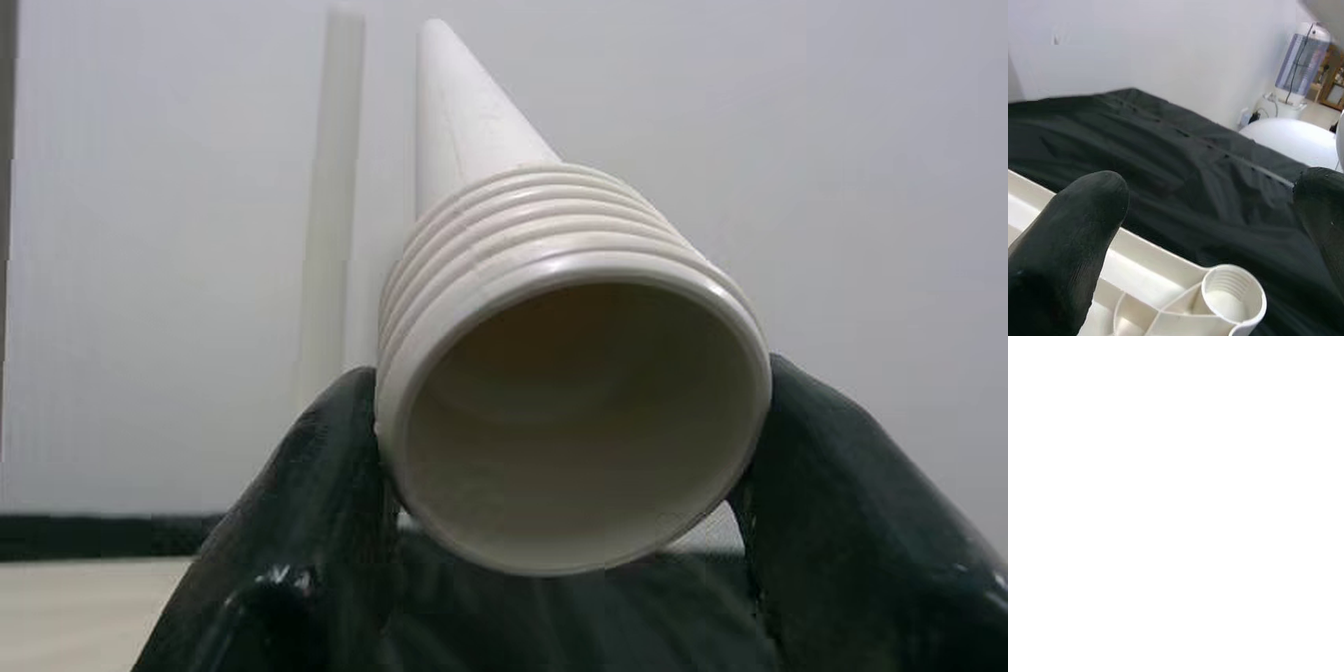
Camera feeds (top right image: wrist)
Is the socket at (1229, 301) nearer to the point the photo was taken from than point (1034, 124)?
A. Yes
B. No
A. Yes
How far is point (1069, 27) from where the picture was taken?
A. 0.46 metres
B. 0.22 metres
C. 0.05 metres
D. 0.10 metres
A. 0.46 metres
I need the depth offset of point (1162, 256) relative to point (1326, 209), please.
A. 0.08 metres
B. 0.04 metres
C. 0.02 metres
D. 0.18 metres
D. 0.18 metres
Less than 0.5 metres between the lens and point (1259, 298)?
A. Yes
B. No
A. Yes
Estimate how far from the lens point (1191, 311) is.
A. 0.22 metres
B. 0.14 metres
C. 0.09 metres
A. 0.22 metres
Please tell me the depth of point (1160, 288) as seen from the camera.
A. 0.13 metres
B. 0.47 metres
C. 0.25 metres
C. 0.25 metres
